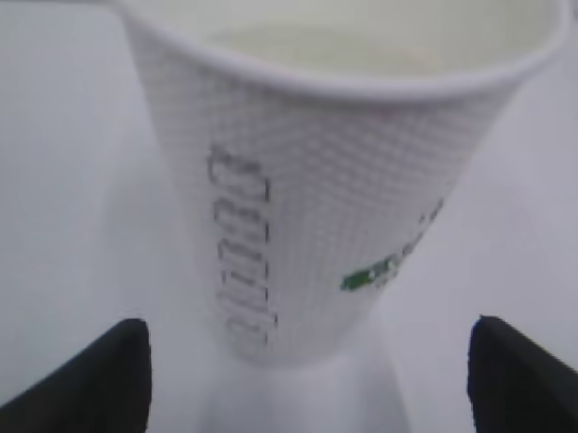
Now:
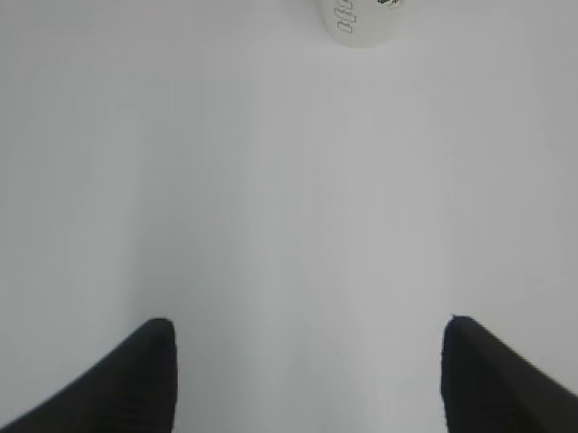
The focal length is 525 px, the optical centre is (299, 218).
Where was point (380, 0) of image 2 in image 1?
[349, 284]
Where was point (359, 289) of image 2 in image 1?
out of view
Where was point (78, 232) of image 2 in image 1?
out of view
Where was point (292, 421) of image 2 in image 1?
out of view
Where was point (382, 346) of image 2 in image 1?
out of view
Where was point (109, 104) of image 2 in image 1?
out of view
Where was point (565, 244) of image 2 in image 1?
out of view
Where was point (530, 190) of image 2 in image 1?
out of view
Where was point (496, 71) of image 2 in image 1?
out of view
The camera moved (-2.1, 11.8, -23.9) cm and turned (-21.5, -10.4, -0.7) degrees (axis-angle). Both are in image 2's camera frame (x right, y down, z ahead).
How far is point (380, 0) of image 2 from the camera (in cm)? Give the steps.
Same point in image 1: (349, 284)
Lens distortion: small
Without the rotation = (349, 284) rotated by (21.5, 10.4, 0.7) degrees = (452, 83)
Disparity in y = 83 - 0 = 83 px
Pixels from centre = 83 - 218 = -135 px
Depth = (focal length * move down - pixels from centre * move ahead) / disparity = (525 * 11.8 - (-135) * (-23.9)) / 83 = (6195 - 3226.5) / 83 = 2968.5 / 83 = 35.8 cm
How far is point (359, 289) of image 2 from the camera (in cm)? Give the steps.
Same point in image 1: out of view, so can't triangulate
Depth: about 33.1 cm
